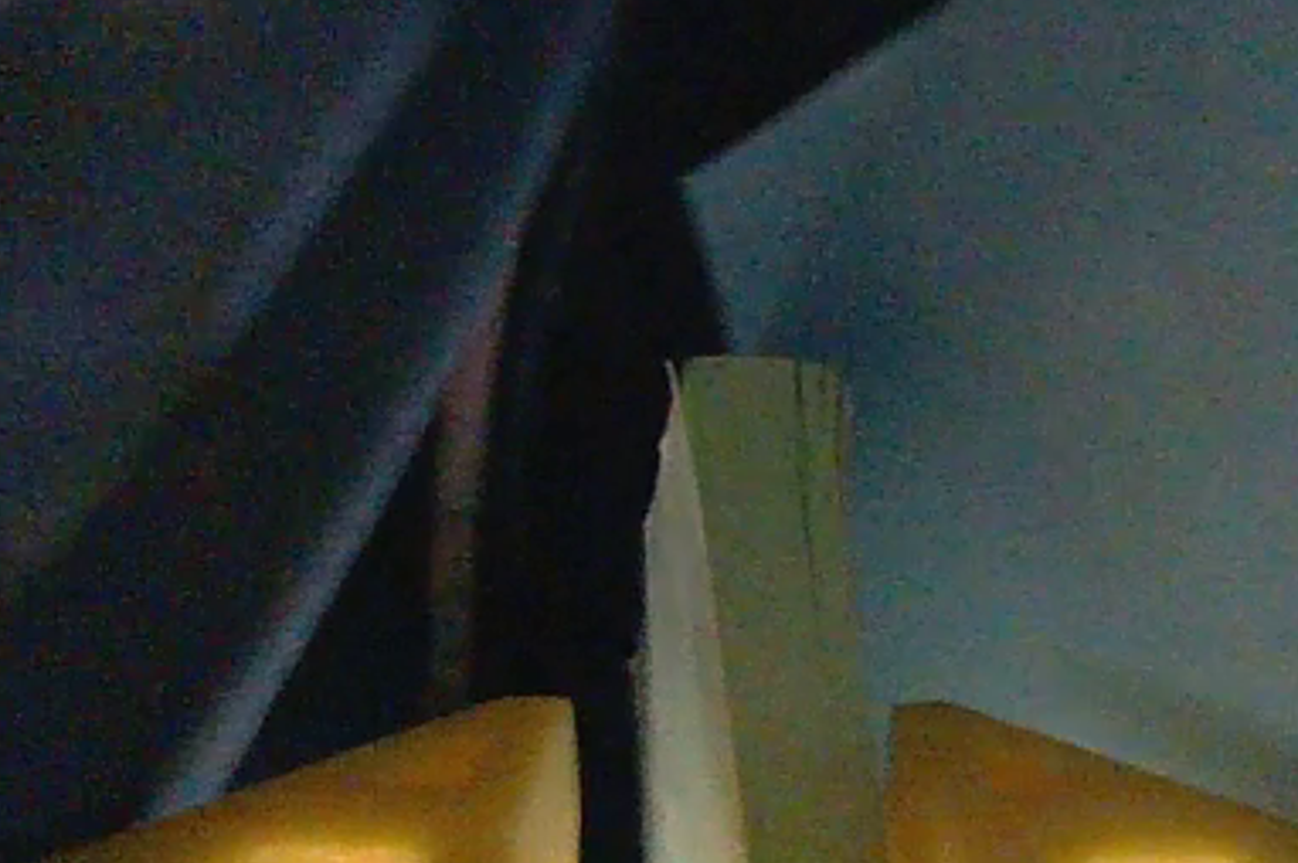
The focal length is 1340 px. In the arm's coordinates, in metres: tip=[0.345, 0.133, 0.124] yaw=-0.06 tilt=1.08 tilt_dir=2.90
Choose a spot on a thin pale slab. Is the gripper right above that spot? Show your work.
Thin pale slab: at (756, 558)
Where the gripper would land: (733, 762)
Offset right in the picture ~ 0.000 m
Offset up in the picture ~ 0.015 m
Picture right, in the arm's axes = (cos(yaw), sin(yaw)) = (cos(-0.06), sin(-0.06)) = (0.998, -0.060)
Picture up, in the arm's axes = (-sin(yaw), cos(yaw)) = (0.060, 0.998)
Move = offset right * picture right + offset up * picture up = 0.000 * (0.998, -0.060) + 0.015 * (0.060, 0.998) = (0.001, 0.015) m
Target = tip + move = (0.345, 0.133) + (0.001, 0.015) = (0.346, 0.148) m
Length of the move = sqrt(0.001**2 + 0.015**2) = 0.015 m
Lined up (within 0.02 m)? 0.015 < 0.02, so yes
